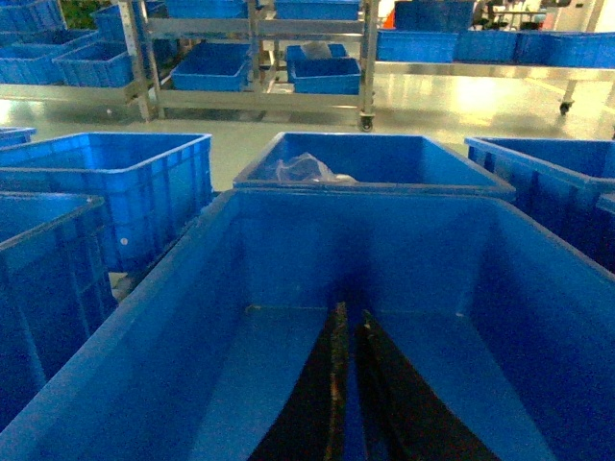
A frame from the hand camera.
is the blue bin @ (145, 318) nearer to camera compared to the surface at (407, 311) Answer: Yes
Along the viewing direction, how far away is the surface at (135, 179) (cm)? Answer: 57.4 cm
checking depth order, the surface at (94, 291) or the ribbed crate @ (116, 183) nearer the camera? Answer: The surface at (94, 291)
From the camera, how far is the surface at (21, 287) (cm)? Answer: 32.1 cm
